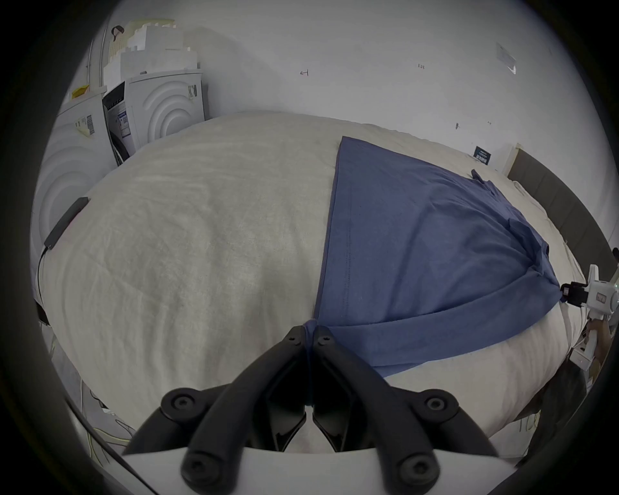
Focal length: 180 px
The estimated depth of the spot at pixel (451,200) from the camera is 9.9 inches.
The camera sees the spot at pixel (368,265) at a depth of 6.1 inches.
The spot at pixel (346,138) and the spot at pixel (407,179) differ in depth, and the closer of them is the spot at pixel (407,179).
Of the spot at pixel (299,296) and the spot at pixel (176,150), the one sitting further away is the spot at pixel (176,150).
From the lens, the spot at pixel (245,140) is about 14.3 inches away.
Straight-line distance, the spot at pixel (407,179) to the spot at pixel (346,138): 7.9 inches.
